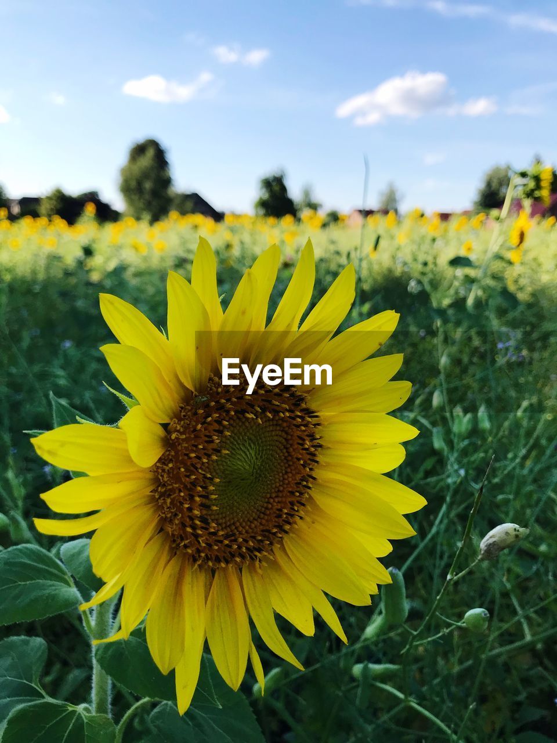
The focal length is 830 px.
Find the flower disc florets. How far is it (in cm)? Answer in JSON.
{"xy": [236, 471], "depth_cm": 35.4}
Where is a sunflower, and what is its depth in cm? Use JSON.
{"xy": [236, 469], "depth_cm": 35.4}
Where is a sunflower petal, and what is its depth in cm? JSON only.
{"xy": [227, 626], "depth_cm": 35.3}
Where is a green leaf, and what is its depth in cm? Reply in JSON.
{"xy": [147, 673], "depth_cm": 33.3}
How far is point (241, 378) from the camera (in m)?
0.365
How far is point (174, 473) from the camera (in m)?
0.341
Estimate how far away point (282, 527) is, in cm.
37.5
